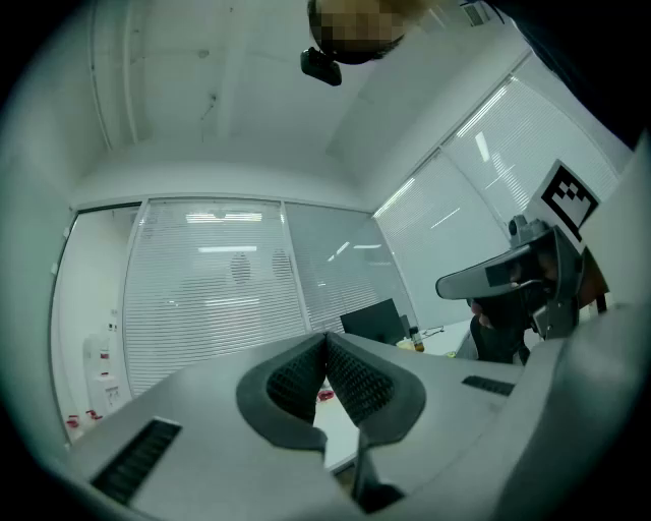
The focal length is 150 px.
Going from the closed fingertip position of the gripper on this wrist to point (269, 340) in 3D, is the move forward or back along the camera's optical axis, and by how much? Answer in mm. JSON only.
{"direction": "forward", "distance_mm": 854}

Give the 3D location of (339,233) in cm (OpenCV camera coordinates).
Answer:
(15.2, -28.5, 170.1)

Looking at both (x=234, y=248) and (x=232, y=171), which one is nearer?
(x=234, y=248)

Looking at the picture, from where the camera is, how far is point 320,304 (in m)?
1.250

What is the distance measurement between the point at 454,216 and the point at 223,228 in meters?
2.161

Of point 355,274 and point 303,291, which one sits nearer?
point 303,291

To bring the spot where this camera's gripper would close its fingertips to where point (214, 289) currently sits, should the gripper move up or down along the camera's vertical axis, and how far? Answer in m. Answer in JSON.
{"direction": "down", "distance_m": 0.163}

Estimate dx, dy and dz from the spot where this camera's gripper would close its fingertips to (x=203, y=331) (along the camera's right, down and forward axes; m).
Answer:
(-0.802, 0.420, 0.684)

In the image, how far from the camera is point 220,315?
88.5 centimetres

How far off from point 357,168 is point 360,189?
1.031 feet

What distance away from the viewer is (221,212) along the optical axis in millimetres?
1176

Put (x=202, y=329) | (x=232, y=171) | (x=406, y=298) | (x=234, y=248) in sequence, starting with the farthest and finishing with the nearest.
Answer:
(x=406, y=298) → (x=232, y=171) → (x=234, y=248) → (x=202, y=329)

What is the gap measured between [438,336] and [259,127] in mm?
3078

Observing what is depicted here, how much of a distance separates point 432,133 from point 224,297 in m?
2.575

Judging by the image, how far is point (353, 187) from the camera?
2.162 metres

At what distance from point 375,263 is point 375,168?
128.4 centimetres

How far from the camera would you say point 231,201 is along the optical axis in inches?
49.41

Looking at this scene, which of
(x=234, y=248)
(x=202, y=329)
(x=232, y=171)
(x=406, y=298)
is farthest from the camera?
(x=406, y=298)

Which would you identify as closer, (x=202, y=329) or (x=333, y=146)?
(x=202, y=329)

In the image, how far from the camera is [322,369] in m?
0.099

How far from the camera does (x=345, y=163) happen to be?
2.092 meters

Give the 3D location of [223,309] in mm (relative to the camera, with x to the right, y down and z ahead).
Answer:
(-701, 350, 911)

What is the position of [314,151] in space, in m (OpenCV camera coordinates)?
(-0.171, -1.705, 2.132)

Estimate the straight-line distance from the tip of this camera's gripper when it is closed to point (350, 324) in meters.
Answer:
1.110

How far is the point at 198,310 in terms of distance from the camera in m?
0.830

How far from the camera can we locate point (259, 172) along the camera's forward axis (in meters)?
1.520

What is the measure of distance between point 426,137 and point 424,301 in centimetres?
192.9
